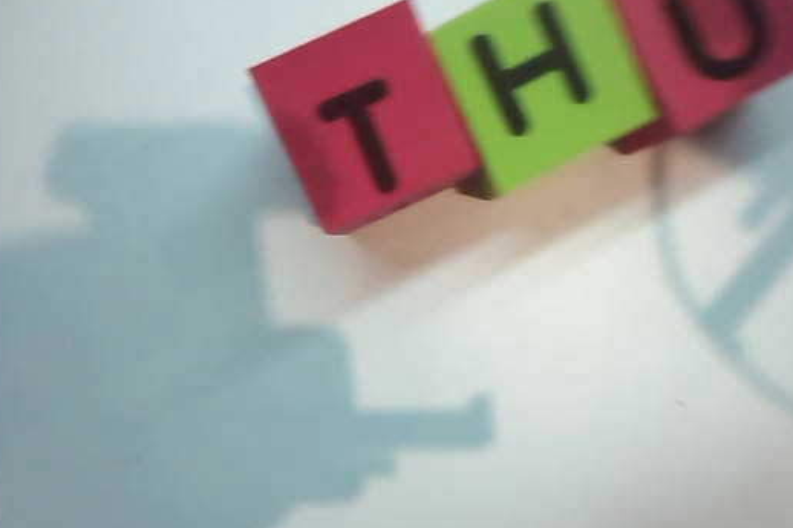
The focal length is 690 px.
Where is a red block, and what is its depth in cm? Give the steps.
Position in the image: (369, 124)
Endpoints: (329, 34), (405, 203)
Apparent size = √((405 - 329)² + (203 - 34)²) = 185 px
Physical size ≈ 5.1 cm
Distance = focal length · physical size / apparent size = 690 · 5.1 / 185 = 19.0 cm
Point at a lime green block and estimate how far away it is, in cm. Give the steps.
Position in the image: (564, 127)
Endpoints: (464, 111), (623, 33)
Apparent size = √((623 - 464)² + (111 - 33)²) = 177 px
Physical size ≈ 5.1 cm
Distance = focal length · physical size / apparent size = 690 · 5.1 / 177 = 19.9 cm
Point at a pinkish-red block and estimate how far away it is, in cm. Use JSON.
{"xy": [709, 5], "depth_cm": 19.9}
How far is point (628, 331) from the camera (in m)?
0.261
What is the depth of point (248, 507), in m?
0.261
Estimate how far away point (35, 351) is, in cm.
25.1
